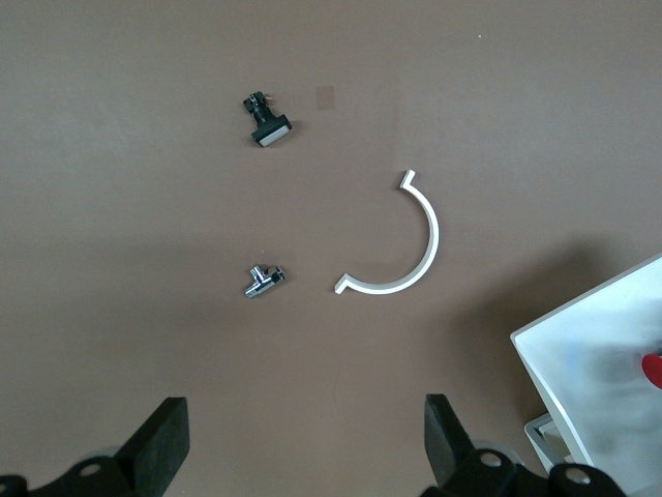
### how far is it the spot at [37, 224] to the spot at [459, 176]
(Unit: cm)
That's roughly 59 centimeters.

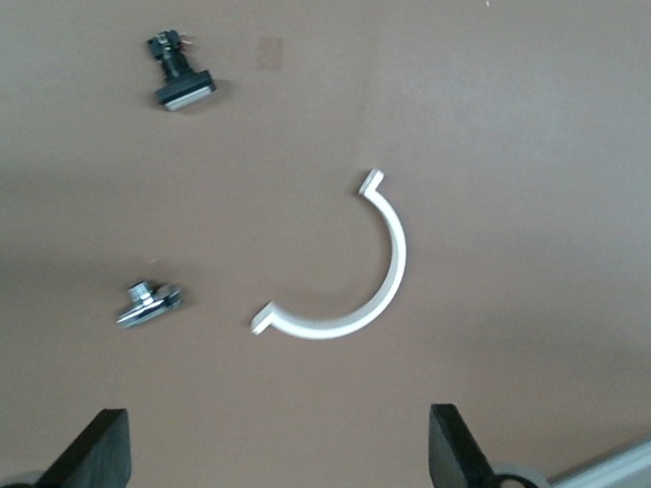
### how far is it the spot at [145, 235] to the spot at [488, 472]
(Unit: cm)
That's roughly 42 centimeters.

